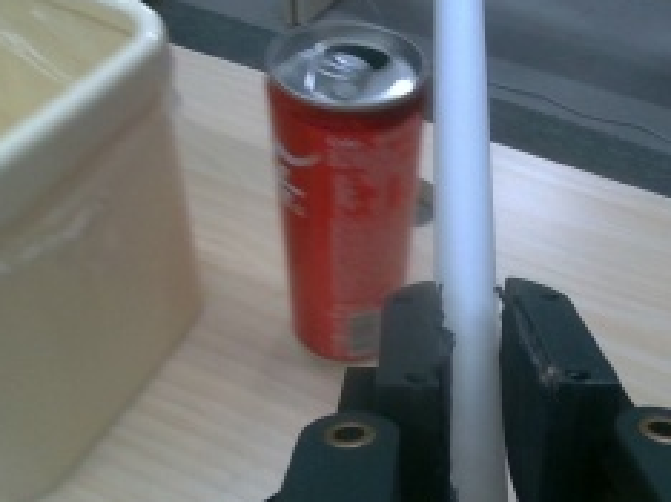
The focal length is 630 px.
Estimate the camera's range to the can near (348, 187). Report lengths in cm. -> 21.8
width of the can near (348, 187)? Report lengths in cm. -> 5.2
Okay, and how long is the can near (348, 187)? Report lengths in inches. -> 5.8
